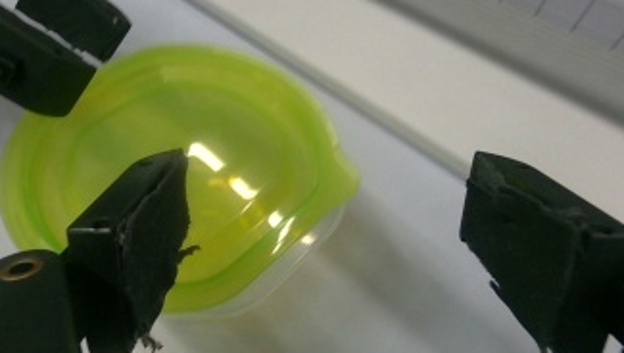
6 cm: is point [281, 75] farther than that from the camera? yes
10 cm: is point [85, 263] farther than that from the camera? no
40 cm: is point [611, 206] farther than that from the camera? no
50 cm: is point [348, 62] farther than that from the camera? no
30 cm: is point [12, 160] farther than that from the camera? no
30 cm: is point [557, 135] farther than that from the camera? no
